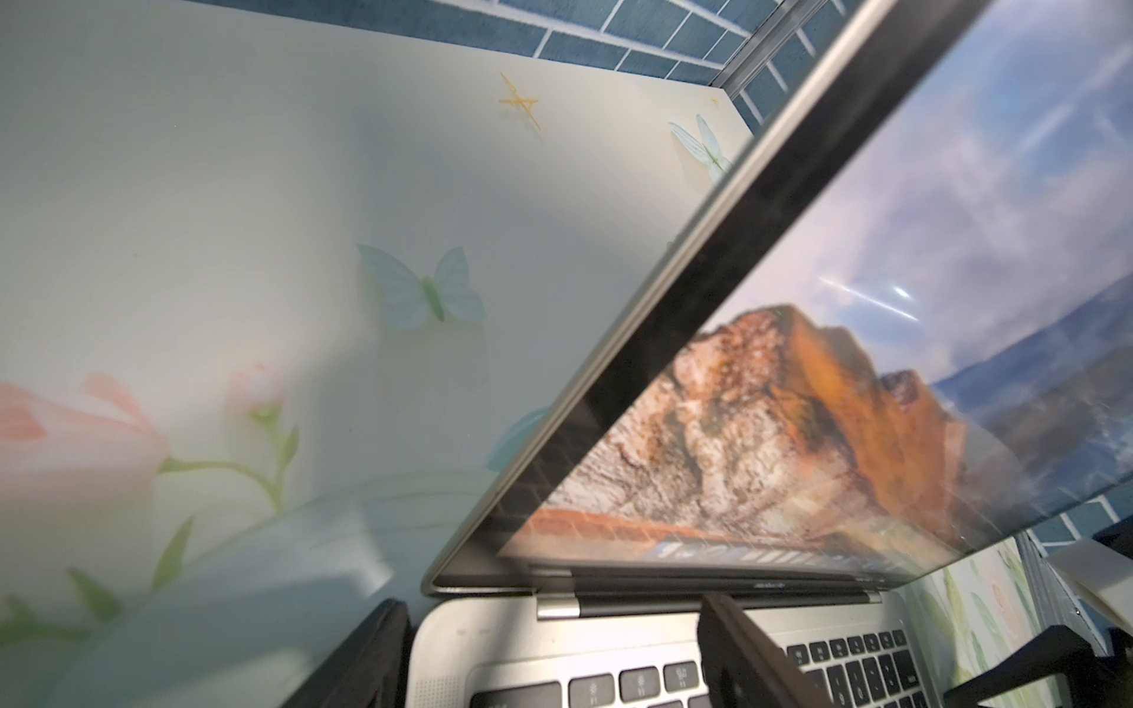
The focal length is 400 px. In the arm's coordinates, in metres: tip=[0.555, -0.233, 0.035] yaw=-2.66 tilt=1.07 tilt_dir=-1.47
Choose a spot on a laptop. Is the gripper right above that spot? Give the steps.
Laptop: pixel (753, 458)
Spot straight below the gripper: (523, 603)
Offset right in the picture ≈ 0.028 m
Offset up in the picture ≈ 0.028 m
Picture right, in the arm's axes = (cos(yaw), sin(yaw)) = (cos(-2.66), sin(-2.66)) = (-0.886, -0.463)
Picture up, in the arm's axes = (-sin(yaw), cos(yaw)) = (0.463, -0.886)
Move = offset right × picture right + offset up × picture up = 0.028 × (-0.886, -0.463) + 0.028 × (0.463, -0.886) = (-0.012, -0.038) m
Goal = tip + move = (0.555, -0.233) + (-0.012, -0.038) = (0.543, -0.271) m
Length of the move = √((-0.012)² + (-0.038)²) = 0.040 m
Lined up (within 0.02 m)? 0.040 ≥ 0.02, so no
